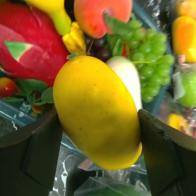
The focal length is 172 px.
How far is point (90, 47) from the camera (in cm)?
25.1
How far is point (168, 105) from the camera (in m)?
0.353
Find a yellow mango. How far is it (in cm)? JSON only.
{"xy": [91, 95], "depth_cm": 10.3}
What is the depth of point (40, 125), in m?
0.103
